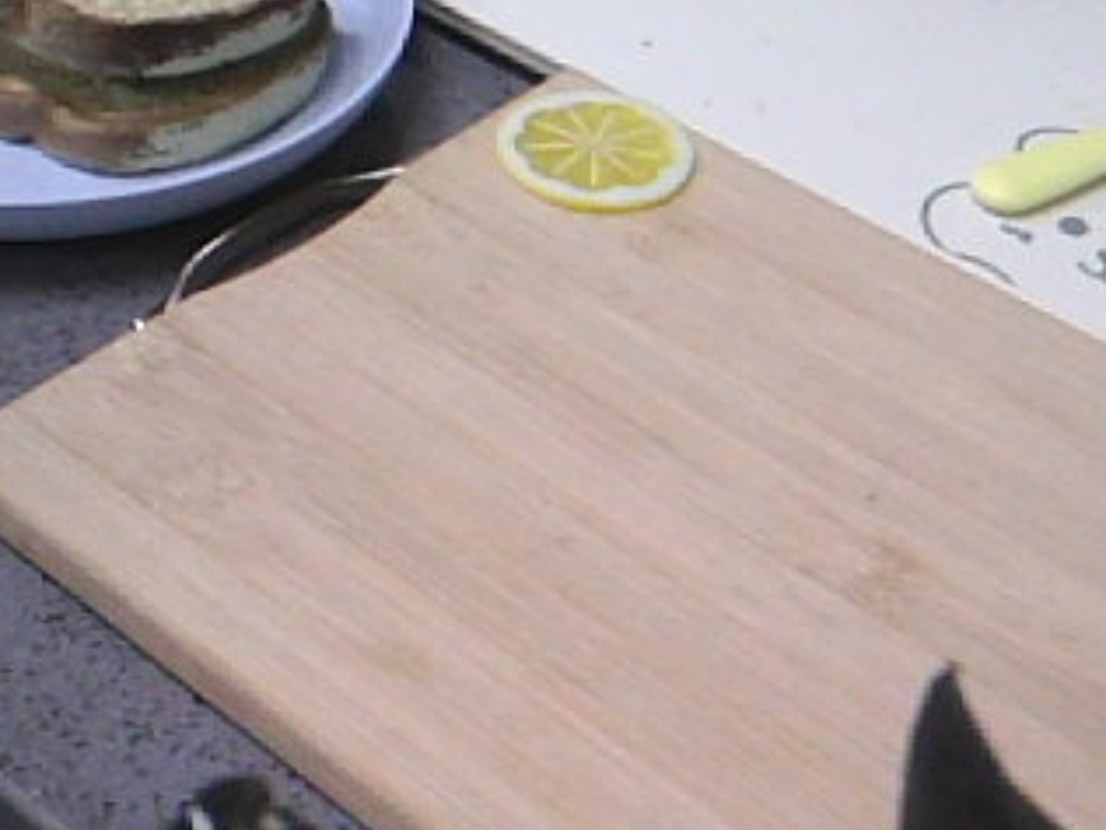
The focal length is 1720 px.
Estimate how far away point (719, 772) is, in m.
0.354
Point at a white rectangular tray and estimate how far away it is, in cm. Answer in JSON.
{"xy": [866, 40], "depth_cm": 59.8}
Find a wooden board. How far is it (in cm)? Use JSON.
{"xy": [586, 537], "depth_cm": 39.8}
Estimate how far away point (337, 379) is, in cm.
42.7
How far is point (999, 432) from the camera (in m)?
0.438
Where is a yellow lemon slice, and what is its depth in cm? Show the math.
Pixel: (600, 152)
Opposite edges: (498, 152), (694, 152)
Apparent size = 694 - 498 = 196 px
Real size ≈ 5.8 cm
Depth = focal length · real size / apparent size = 1720 · 5.8 / 196 = 50.9 cm
